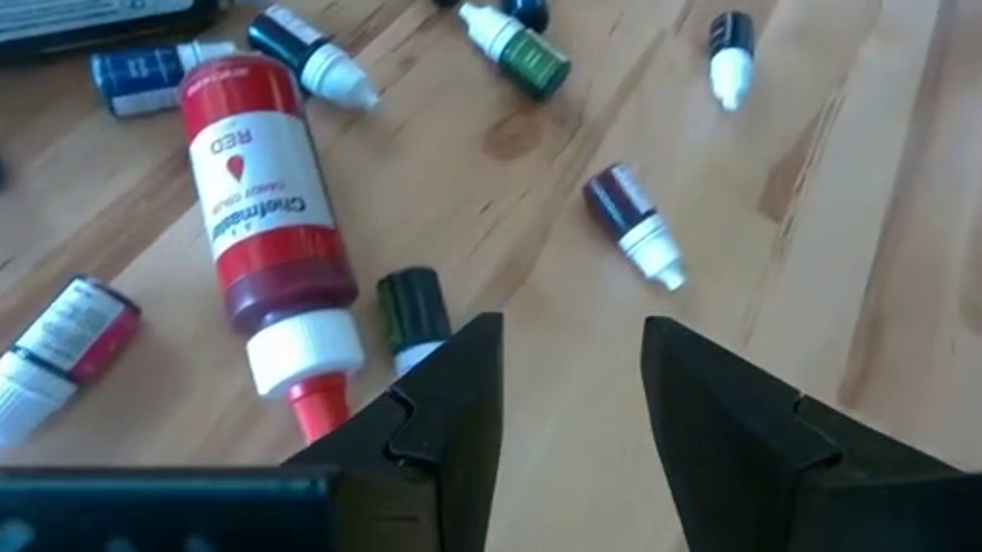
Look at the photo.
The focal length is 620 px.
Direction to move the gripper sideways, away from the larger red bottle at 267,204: right.
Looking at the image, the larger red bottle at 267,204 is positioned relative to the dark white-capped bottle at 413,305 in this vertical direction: up.
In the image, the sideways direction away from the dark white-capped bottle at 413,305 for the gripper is right.
